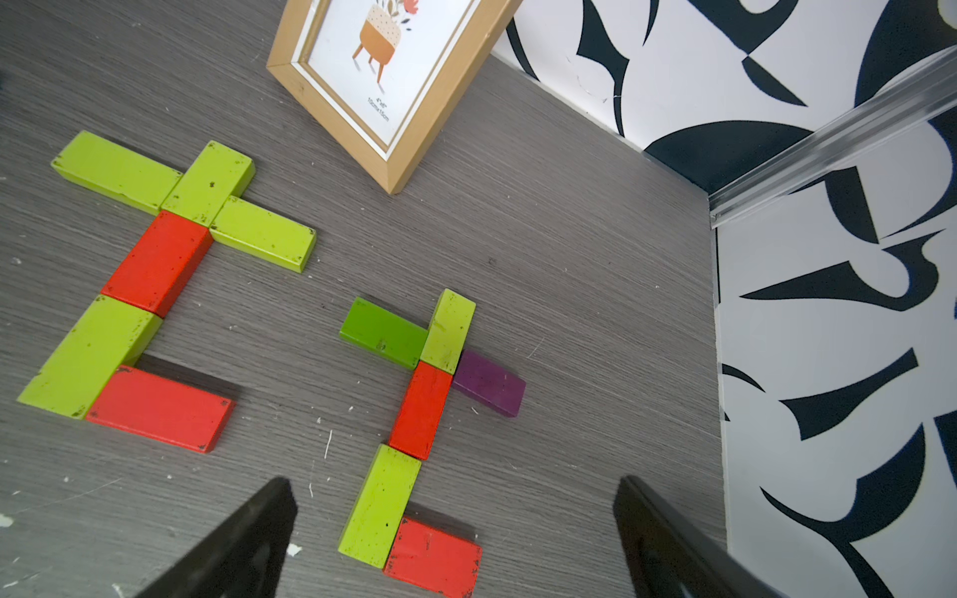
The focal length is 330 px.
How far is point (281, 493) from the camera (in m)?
0.087
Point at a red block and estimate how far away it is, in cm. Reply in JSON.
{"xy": [147, 405], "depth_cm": 18.6}
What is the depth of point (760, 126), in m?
0.415
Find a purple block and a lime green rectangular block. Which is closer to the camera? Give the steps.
Purple block: at (483, 378), depth ≈ 26.2 cm
Lime green rectangular block: at (370, 530), depth ≈ 20.6 cm
Compare the depths: 20.6 < 26.2
Closer: lime green rectangular block
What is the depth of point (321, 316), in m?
0.246
